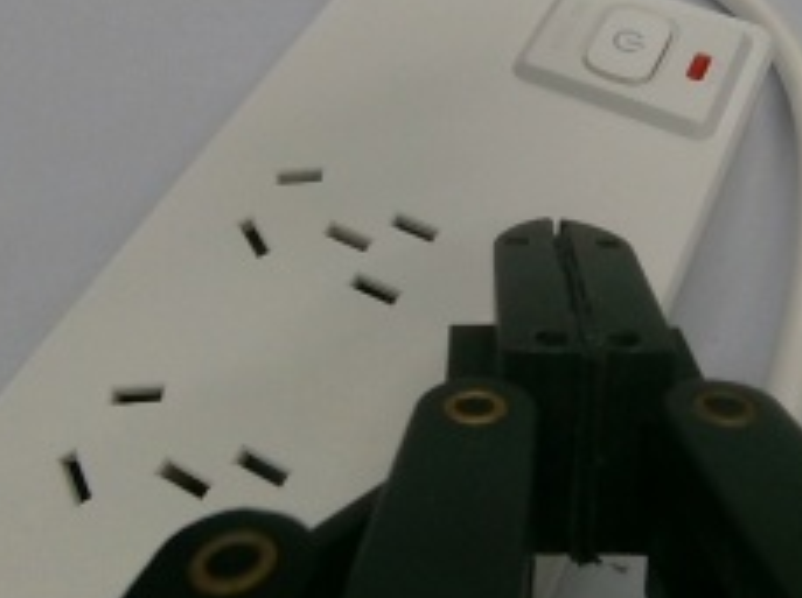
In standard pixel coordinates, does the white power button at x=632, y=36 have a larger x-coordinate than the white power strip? Yes
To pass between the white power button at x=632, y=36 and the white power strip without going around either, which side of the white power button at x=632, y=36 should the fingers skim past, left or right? Left
